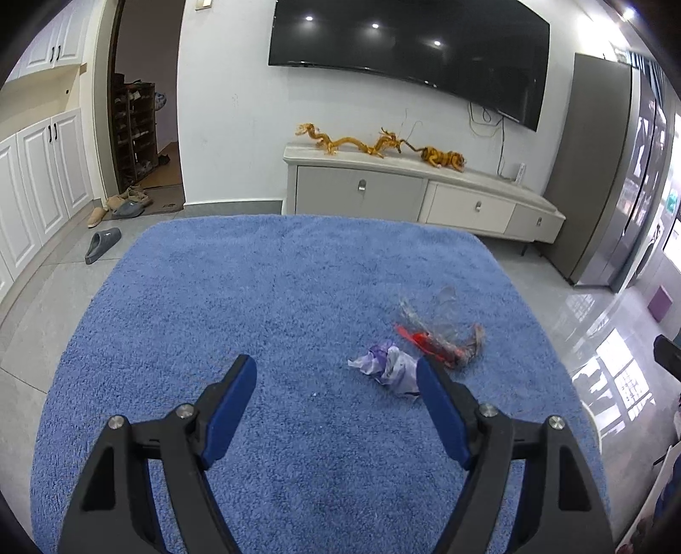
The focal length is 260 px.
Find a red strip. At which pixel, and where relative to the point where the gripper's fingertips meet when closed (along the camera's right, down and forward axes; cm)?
[421, 340], offset (7.6, 1.3, 9.2)

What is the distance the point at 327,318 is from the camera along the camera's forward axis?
0.826ft

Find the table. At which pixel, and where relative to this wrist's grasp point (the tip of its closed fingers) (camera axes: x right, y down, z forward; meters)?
[213,298], offset (-0.130, -0.024, 0.124)

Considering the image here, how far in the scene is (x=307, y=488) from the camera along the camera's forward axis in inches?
5.36

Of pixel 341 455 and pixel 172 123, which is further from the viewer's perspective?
pixel 172 123

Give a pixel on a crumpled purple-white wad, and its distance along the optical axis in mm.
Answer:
(385, 367), 192 mm

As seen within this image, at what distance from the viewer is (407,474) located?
0.481 ft

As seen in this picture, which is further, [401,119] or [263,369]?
[401,119]

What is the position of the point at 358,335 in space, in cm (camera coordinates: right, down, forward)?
(2.0, 4.4, 24.0)

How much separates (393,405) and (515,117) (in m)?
1.685

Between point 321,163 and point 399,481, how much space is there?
102.5cm

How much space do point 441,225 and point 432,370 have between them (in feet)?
4.226

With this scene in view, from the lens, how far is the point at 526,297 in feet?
3.648

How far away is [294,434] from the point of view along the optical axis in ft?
0.544

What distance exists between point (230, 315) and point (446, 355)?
20.7 cm

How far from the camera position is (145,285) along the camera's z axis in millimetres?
255

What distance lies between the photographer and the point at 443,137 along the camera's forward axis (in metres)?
1.174

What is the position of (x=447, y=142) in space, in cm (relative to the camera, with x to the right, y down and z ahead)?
(61.8, -80.4, 119.8)

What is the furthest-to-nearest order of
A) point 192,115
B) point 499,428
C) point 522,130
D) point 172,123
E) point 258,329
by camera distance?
point 172,123
point 522,130
point 192,115
point 258,329
point 499,428

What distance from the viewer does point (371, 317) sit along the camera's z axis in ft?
0.851
